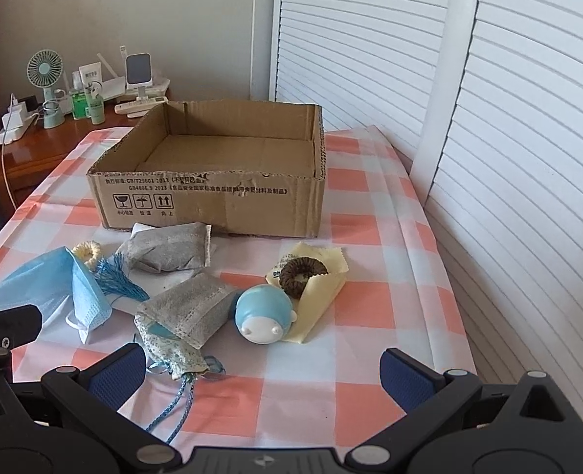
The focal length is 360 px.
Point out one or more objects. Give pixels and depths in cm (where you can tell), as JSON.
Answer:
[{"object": "small floral pouch", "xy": [174, 355], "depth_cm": 25.4}, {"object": "yellow cloth", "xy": [321, 296], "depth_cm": 31.6}, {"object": "light blue squishy toy", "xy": [264, 313], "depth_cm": 27.6}, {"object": "dark brown scrunchie", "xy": [301, 274]}, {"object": "cream scrunchie", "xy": [88, 252]}]

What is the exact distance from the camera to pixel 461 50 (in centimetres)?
40.0

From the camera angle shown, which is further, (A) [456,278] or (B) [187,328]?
(A) [456,278]

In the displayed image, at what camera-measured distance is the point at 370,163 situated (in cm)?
55.9

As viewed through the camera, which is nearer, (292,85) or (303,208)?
(303,208)

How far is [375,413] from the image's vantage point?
24.9 cm

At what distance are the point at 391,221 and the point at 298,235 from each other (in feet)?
0.419

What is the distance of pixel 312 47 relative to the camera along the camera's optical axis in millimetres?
854

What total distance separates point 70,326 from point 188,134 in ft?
1.272

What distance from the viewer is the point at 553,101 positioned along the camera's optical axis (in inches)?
11.71

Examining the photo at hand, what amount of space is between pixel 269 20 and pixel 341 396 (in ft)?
3.683

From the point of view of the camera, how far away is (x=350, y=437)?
0.765ft

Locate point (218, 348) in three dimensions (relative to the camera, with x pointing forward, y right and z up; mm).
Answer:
(288, -60, -92)

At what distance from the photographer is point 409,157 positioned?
2.036 ft

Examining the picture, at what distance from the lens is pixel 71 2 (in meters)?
0.756

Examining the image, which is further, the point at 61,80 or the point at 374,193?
the point at 61,80

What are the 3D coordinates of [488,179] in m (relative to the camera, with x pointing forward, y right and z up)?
(0.419, 0.254, 0.077)

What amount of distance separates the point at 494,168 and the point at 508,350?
0.240 metres
